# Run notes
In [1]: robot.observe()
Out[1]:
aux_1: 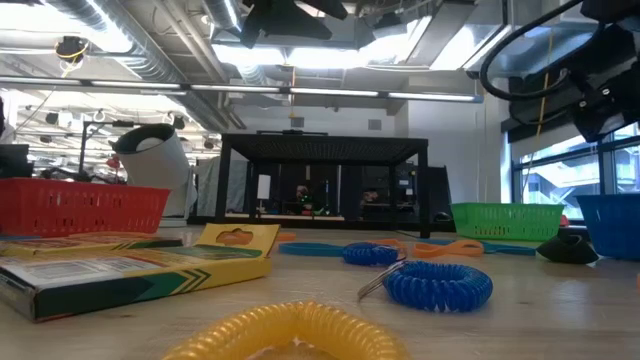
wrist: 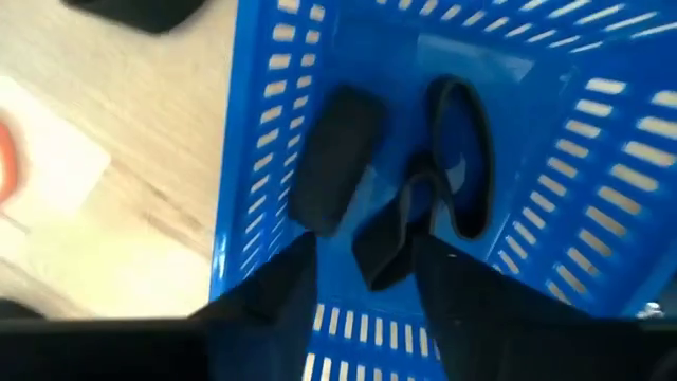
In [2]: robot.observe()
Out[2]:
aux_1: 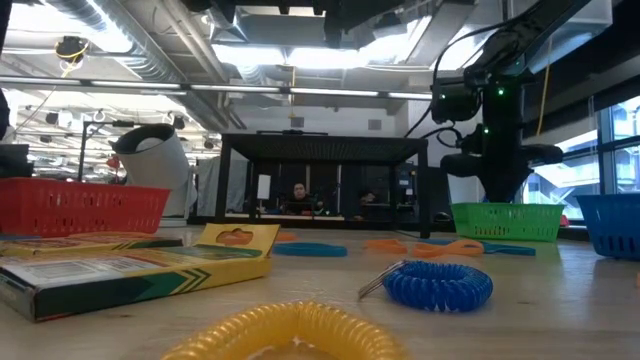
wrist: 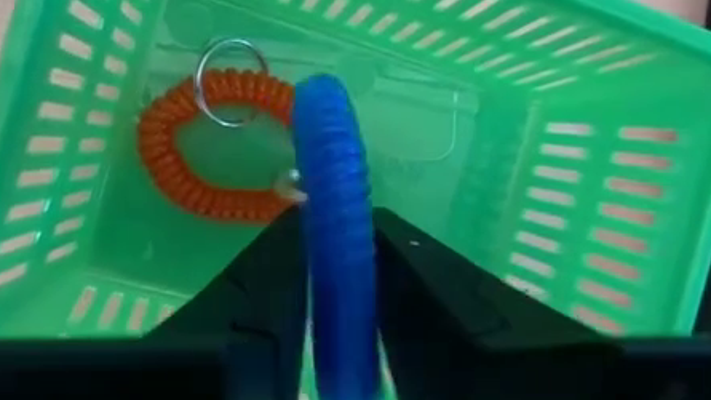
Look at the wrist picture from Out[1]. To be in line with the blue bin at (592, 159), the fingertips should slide 7.0cm to the right.
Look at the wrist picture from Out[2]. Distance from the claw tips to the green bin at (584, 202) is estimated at 8.1cm.
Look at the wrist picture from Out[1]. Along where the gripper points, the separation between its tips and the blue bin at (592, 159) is 0.8cm.
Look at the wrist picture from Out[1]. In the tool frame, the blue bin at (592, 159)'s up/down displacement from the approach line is 2.7cm up.
